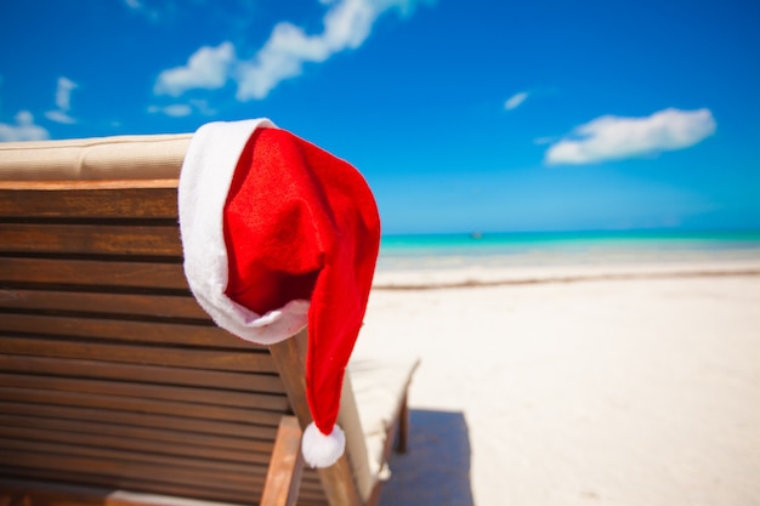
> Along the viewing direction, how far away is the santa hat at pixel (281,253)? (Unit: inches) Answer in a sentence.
The distance between the lens and the santa hat at pixel (281,253) is 16.4 in.
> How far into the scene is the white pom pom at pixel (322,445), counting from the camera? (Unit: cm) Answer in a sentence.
From the viewpoint of this photo, the white pom pom at pixel (322,445) is 52.0 cm away.
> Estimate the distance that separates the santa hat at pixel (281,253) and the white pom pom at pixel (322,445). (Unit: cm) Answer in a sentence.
The Euclidean distance from the santa hat at pixel (281,253) to the white pom pom at pixel (322,445) measures 25.2 cm.
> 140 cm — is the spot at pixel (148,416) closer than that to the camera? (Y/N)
Y
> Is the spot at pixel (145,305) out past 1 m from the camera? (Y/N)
N
